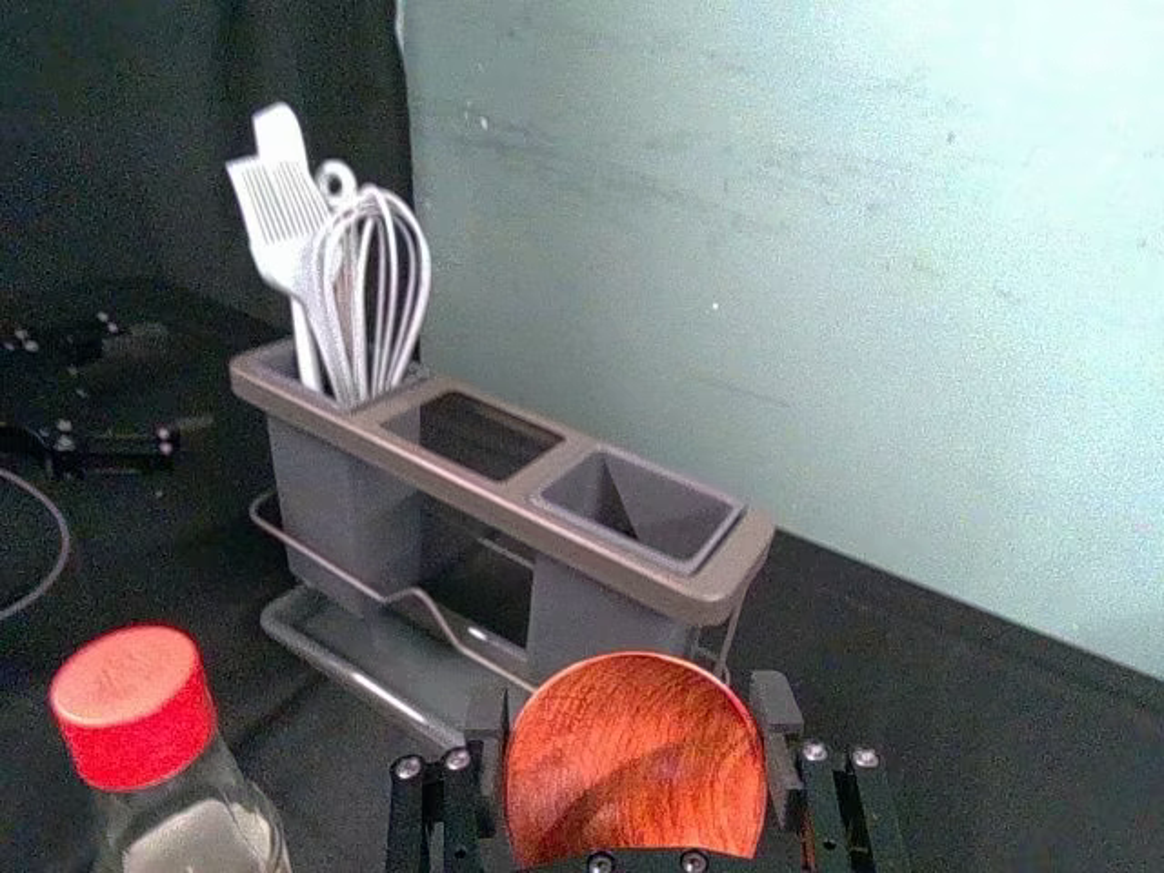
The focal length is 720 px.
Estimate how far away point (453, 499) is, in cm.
25.9
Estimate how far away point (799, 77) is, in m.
0.660
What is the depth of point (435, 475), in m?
0.258
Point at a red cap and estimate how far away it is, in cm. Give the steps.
Pixel: (131, 701)
Edge pixels: (109, 633), (159, 783)
Span in pixels = √((159 − 109)² + (783 − 633)²) = 158 px
True span ≈ 3.6 cm
Depth = focal length × true span ÷ span in pixels = 720 × 3.6 ÷ 158 = 16.4 cm
